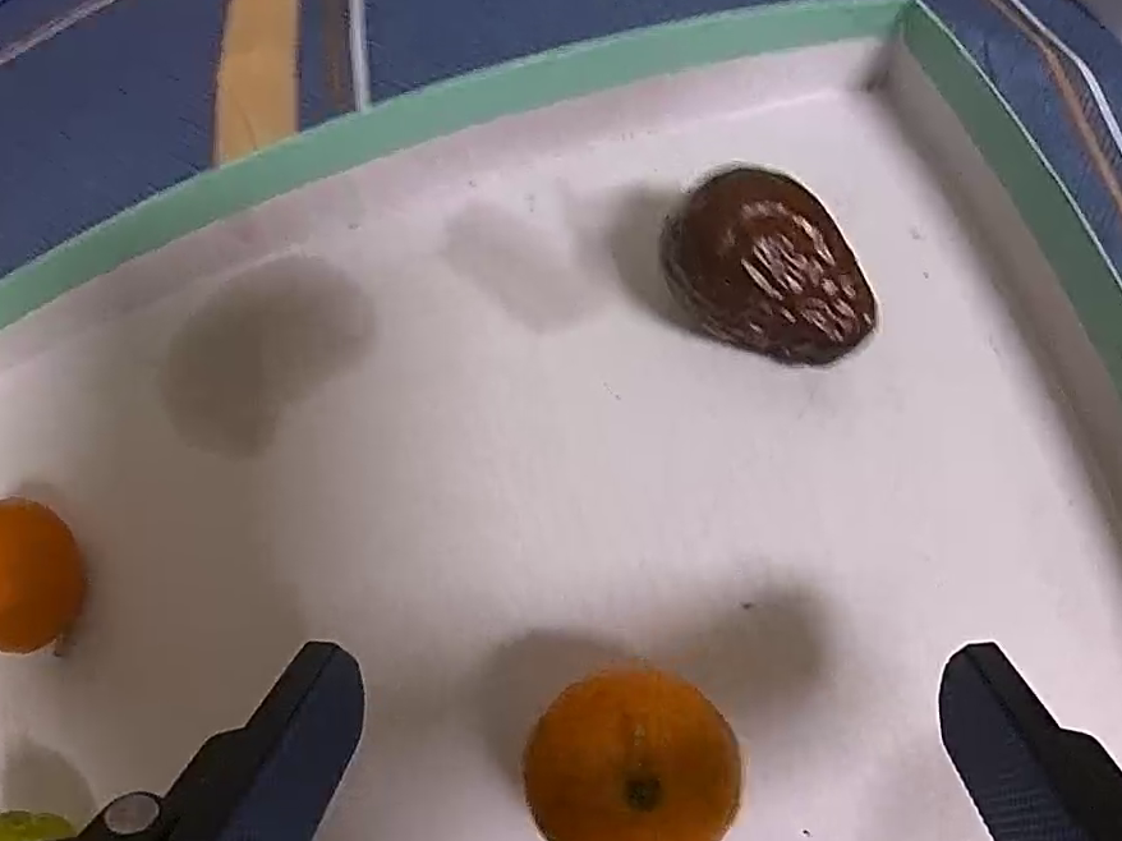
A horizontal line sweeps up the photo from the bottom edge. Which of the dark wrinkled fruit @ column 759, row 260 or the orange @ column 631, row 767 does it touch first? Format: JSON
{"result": "the orange"}

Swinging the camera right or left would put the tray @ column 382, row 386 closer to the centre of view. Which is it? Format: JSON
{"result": "left"}

